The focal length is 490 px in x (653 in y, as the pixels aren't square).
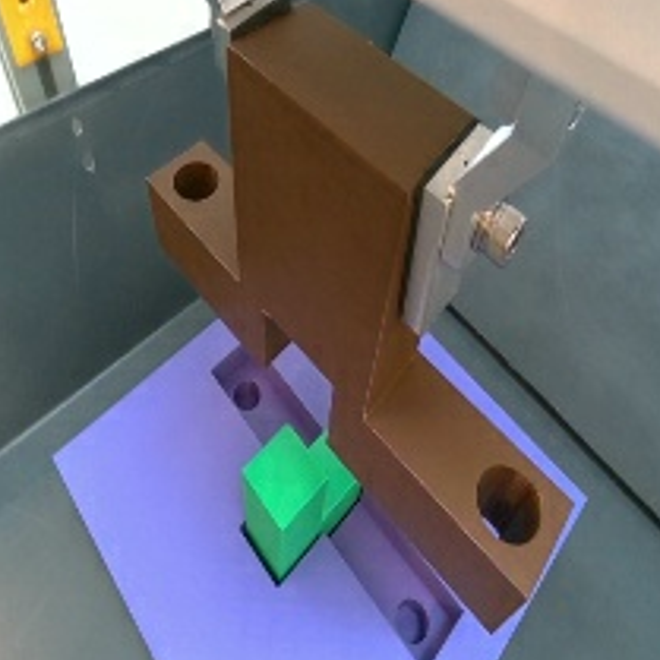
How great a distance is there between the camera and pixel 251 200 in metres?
0.148

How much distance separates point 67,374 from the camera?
0.354 m

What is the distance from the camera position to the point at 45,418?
0.351 metres

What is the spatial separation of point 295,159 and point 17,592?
29.5 cm

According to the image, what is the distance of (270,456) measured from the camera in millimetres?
241

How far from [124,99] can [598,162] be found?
346 millimetres

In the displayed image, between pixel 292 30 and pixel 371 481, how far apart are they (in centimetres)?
11.1

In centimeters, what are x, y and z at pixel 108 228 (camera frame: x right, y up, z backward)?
(-15.7, 5.4, -34.1)

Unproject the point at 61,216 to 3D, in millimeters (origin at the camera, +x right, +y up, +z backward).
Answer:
(-177, 56, -316)

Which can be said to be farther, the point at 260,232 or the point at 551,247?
the point at 551,247

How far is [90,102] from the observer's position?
306 millimetres

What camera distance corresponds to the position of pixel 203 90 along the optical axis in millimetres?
357

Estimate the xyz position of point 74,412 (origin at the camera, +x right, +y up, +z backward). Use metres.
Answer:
(-0.188, -0.045, -0.356)

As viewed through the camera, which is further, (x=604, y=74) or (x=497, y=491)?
(x=497, y=491)

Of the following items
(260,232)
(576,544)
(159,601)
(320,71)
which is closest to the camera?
(320,71)

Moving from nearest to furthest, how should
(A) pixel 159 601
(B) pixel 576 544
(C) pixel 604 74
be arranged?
(C) pixel 604 74
(A) pixel 159 601
(B) pixel 576 544

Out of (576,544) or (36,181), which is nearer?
(36,181)

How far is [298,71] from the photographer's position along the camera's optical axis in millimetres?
121

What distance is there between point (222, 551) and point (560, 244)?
0.996 ft

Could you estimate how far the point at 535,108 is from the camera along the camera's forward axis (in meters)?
0.089

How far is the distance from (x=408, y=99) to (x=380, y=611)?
0.765ft

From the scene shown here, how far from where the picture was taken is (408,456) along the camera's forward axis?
0.500ft

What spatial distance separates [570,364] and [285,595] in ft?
0.848
